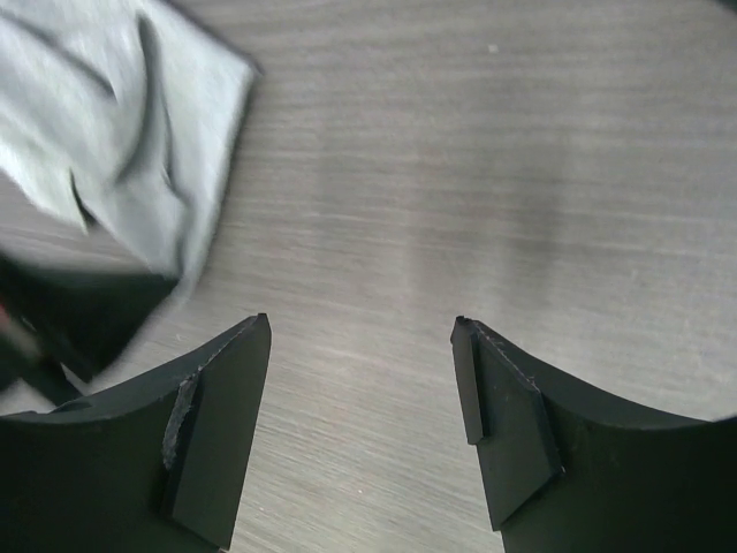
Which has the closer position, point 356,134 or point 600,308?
point 600,308

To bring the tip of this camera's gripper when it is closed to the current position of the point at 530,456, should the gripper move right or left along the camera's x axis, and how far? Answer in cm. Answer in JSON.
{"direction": "right", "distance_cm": 3.3}

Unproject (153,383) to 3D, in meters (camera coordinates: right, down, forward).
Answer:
(-0.043, 0.021, 0.089)

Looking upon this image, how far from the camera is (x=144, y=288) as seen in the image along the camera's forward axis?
281 millimetres

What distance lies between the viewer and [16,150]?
39.7 cm

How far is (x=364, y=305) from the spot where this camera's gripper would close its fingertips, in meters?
0.117

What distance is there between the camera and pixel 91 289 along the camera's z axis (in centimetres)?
24.7

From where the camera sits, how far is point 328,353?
0.284 metres

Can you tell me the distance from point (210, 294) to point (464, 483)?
0.209 m

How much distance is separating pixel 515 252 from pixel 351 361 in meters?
0.118

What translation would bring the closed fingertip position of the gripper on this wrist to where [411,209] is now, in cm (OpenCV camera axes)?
(2.5, -5.4, 9.5)

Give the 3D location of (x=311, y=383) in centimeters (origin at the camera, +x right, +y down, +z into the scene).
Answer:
(-3.8, 7.0, 29.4)

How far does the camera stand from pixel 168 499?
79 mm

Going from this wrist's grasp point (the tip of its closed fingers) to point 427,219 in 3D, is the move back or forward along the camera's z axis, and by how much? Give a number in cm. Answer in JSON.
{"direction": "forward", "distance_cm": 9.2}

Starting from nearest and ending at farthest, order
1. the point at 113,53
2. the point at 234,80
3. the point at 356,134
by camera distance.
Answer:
the point at 356,134
the point at 234,80
the point at 113,53

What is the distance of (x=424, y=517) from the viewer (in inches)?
10.72

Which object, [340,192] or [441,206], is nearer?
[441,206]

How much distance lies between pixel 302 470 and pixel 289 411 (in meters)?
0.043

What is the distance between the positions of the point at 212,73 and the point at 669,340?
29.8 cm

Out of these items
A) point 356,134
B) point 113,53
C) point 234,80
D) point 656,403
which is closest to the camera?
point 656,403

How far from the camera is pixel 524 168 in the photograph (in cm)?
21.5

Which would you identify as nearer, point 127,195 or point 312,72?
point 312,72

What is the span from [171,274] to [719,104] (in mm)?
336

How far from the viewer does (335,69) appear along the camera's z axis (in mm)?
250

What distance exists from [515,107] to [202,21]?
8.21 inches

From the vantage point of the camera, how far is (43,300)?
22.4 cm

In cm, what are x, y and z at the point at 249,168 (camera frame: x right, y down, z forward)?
(-7.7, -6.8, 28.8)
